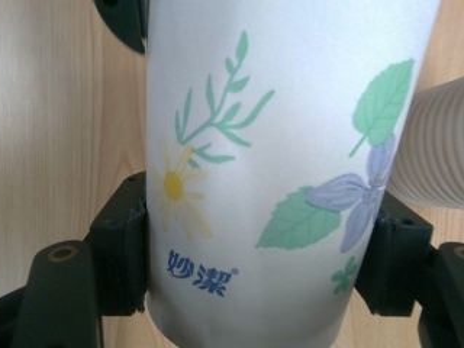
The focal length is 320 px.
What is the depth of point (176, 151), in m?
0.064
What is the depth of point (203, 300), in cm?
7.1
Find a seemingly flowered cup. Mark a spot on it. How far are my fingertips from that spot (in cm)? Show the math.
Where the fingertips would meet: pixel (240, 198), depth ≈ 11.2 cm
Seemingly flowered cup: pixel (283, 76), depth ≈ 5.3 cm
Ahead = object depth - fingertip depth = 5.3 - 11.2 = -5.9 cm
Right of the fingertips ≈ 0.2 cm
Down from the fingertips ≈ -2.5 cm
Straight-line distance = √(ahead² + right² + down²) = √((-5.9)² + 0.2² + (-2.5)²) = 6.4 cm
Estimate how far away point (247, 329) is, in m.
0.071
